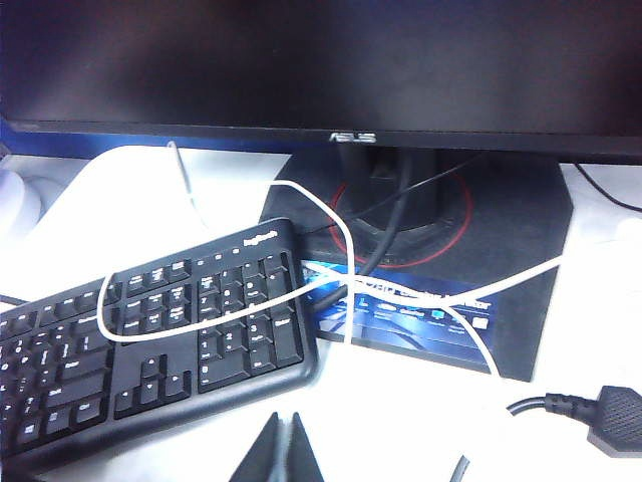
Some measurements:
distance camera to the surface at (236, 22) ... 23 centimetres.
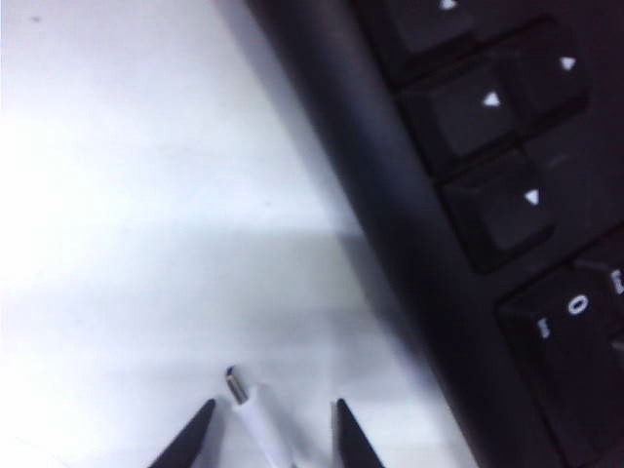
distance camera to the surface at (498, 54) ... 9 centimetres.
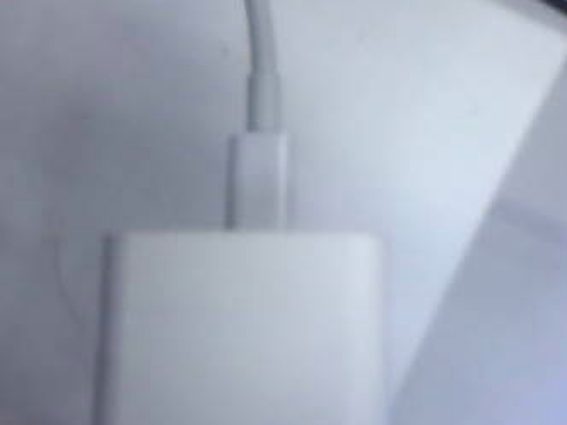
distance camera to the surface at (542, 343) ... 24 centimetres.
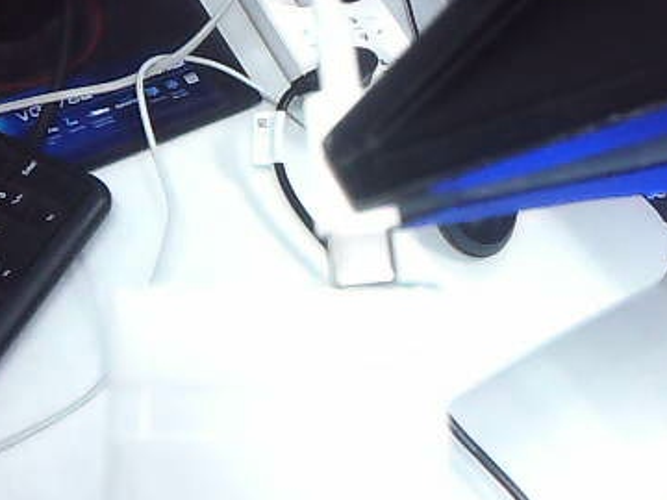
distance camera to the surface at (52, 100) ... 50 centimetres.
